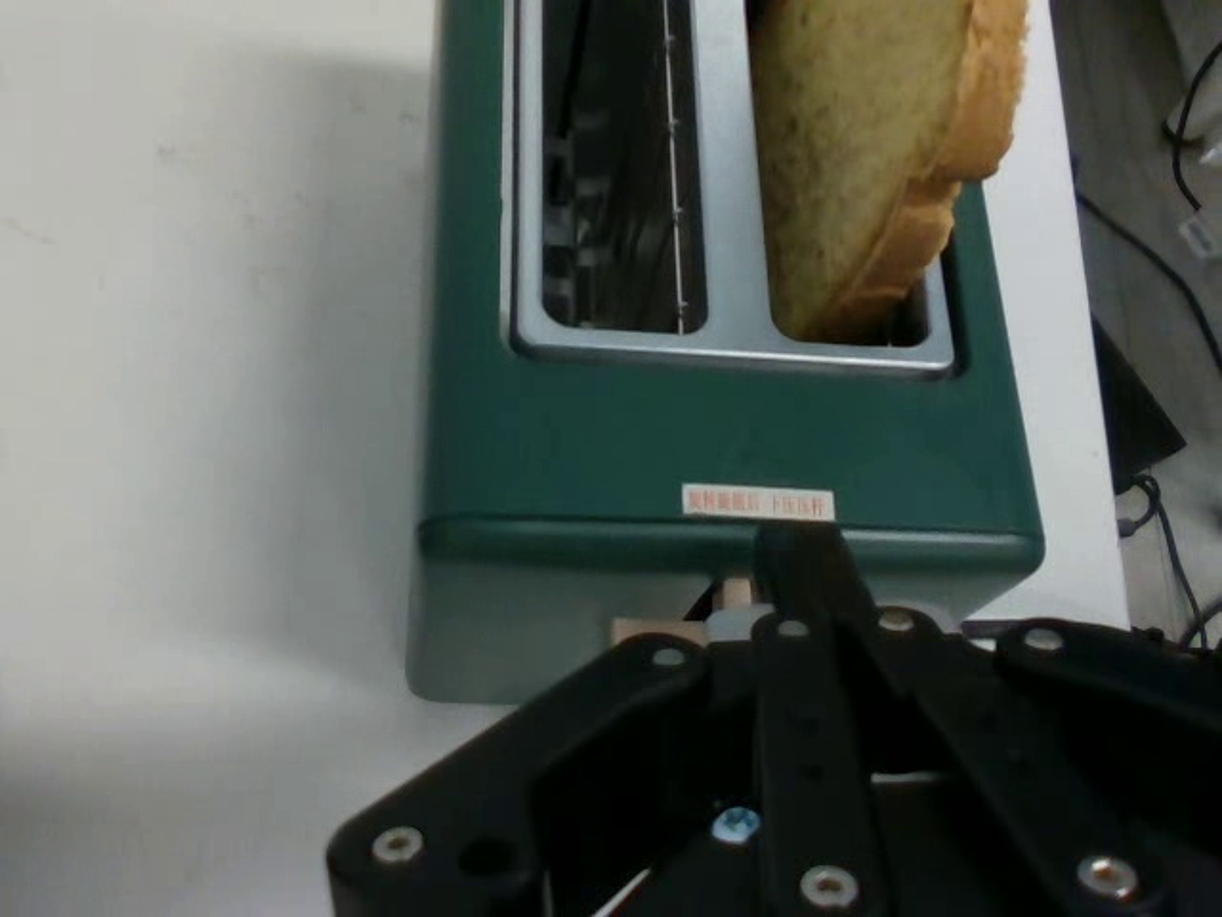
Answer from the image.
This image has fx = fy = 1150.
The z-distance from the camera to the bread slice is 25.9 cm.
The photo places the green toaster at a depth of 23.3 cm.
